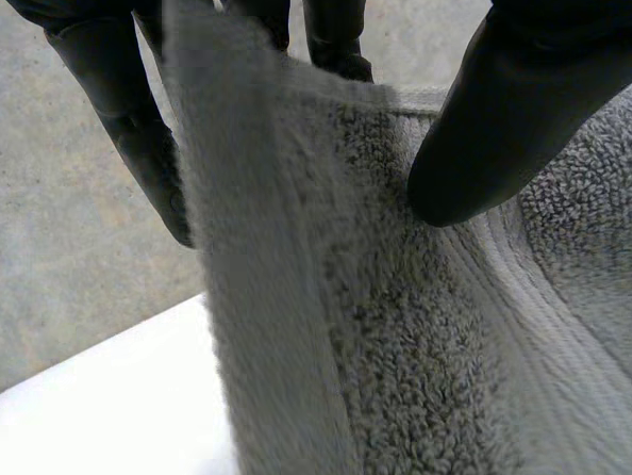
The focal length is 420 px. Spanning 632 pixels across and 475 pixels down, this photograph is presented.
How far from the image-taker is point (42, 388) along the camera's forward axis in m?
0.498

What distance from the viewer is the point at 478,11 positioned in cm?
70.0

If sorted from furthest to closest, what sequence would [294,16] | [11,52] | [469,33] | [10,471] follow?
[469,33], [294,16], [11,52], [10,471]

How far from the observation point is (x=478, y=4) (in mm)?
698

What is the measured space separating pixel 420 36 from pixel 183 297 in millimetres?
546

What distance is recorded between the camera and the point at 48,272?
530 mm

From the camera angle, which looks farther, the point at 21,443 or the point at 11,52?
the point at 11,52

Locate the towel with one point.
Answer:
(400, 355)

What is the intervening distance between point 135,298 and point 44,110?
261 millimetres

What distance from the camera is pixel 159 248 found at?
0.573 meters

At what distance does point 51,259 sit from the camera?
1.737 feet

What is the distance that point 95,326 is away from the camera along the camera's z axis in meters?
0.558

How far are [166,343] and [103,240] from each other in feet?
0.544

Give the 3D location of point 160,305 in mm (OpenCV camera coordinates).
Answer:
(-218, 95, 583)

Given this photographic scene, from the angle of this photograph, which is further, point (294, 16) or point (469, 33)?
point (469, 33)

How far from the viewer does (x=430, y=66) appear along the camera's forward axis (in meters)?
0.682

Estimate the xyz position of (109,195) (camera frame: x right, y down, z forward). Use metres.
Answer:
(-0.269, -0.055, 0.542)

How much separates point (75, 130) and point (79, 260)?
165 mm
